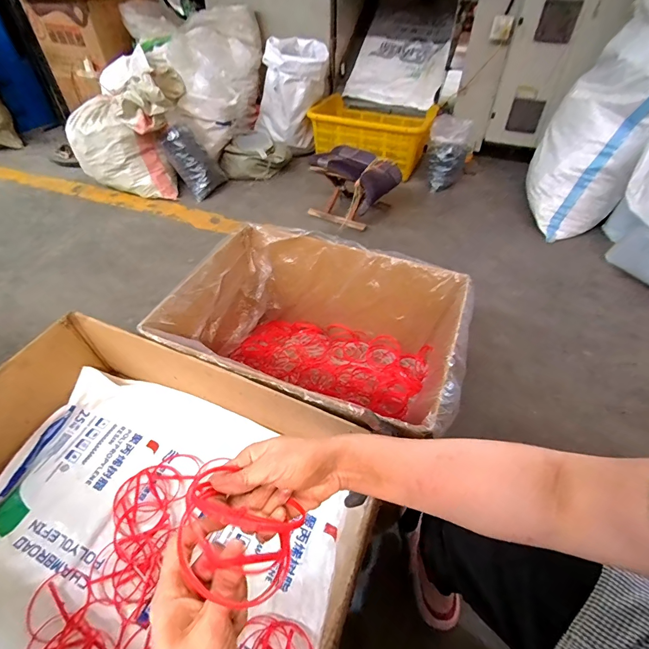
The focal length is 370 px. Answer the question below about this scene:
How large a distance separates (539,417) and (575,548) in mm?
692

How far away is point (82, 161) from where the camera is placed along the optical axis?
1594mm

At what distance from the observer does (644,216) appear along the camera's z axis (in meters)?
1.34

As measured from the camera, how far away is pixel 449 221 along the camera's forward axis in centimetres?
157.0

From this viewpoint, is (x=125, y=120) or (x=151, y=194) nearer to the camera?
(x=125, y=120)

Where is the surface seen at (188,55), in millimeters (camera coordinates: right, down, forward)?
(-637, -1255, 1732)

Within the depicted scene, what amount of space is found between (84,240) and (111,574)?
4.261 feet

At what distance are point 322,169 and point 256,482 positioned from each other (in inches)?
53.31

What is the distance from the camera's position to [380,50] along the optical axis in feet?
6.67

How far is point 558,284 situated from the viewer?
1290 millimetres

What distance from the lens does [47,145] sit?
6.469ft

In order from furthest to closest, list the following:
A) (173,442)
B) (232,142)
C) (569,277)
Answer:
(232,142)
(569,277)
(173,442)

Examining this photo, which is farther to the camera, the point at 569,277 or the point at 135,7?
the point at 135,7

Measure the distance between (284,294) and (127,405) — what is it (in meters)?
0.48

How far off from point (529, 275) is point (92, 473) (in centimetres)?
138.9

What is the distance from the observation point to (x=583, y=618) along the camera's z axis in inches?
13.65

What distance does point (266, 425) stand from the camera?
0.68 metres

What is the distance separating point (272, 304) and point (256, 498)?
2.591 ft

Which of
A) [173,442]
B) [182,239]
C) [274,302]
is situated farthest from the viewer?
[182,239]

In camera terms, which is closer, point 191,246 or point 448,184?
point 191,246

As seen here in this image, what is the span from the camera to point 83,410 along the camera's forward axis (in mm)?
750

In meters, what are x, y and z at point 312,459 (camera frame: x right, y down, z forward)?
(-0.010, 0.117, 0.321)

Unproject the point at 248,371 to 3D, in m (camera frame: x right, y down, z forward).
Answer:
(-0.131, 0.081, 0.644)
